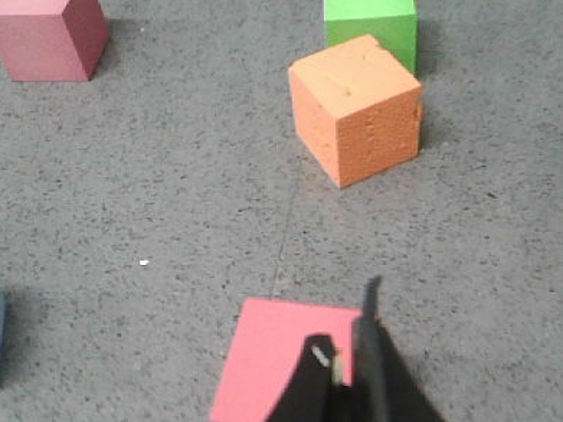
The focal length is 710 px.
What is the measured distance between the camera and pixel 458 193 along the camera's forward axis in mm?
435

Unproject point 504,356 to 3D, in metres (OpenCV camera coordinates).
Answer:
(0.115, 0.075, 0.361)

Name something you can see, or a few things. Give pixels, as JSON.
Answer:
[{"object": "pink-red cube", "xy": [284, 362]}]

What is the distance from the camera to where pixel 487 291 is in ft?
1.268

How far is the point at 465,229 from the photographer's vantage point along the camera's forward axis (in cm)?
41.6

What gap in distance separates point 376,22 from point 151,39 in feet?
0.649

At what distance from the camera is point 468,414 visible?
343mm

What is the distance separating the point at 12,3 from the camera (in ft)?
1.685

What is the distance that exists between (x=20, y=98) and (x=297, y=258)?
261 millimetres

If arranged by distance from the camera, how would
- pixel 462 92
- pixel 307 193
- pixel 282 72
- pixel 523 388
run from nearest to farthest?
1. pixel 523 388
2. pixel 307 193
3. pixel 462 92
4. pixel 282 72

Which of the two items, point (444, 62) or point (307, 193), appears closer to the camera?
point (307, 193)

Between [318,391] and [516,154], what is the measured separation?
1.283 ft

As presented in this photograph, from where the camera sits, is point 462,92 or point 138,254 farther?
point 462,92

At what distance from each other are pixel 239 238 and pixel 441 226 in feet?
0.398

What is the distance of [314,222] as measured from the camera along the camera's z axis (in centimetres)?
43.2

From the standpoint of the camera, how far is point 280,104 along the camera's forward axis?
1.661 feet

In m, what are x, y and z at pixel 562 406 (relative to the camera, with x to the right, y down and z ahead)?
(0.136, 0.095, 0.340)

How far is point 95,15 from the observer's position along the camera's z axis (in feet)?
1.814
